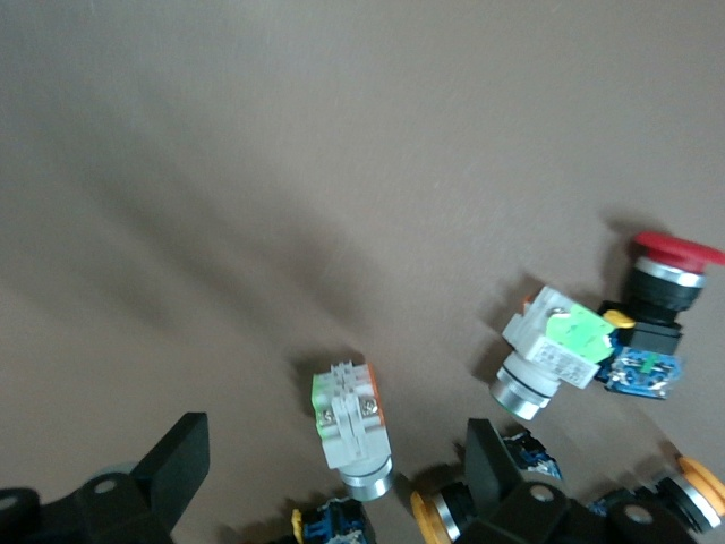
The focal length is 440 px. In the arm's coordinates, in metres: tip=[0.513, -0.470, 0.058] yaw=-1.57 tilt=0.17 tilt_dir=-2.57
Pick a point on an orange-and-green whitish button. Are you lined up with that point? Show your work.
Orange-and-green whitish button: pixel (350, 425)
Going straight down, the gripper lands at: (336, 400)
Offset right in the picture ≈ 0.006 m
Offset up in the picture ≈ -0.011 m
Picture right, in the arm's axes = (cos(yaw), sin(yaw)) = (cos(-1.57), sin(-1.57)) = (0.001, -1.000)
Picture up, in the arm's axes = (-sin(yaw), cos(yaw)) = (1.000, 0.001)
Move = offset right * picture right + offset up * picture up = 0.006 * (0.001, -1.000) + (-0.011) * (1.000, 0.001) = (-0.011, -0.006) m
Goal = tip + move = (0.513, -0.470) + (-0.011, -0.006) = (0.502, -0.476) m
Length of the move = sqrt((-0.011)^2 + (-0.006)^2) = 0.013 m
Lined up (within 0.02 m)? 0.013 < 0.02, so yes
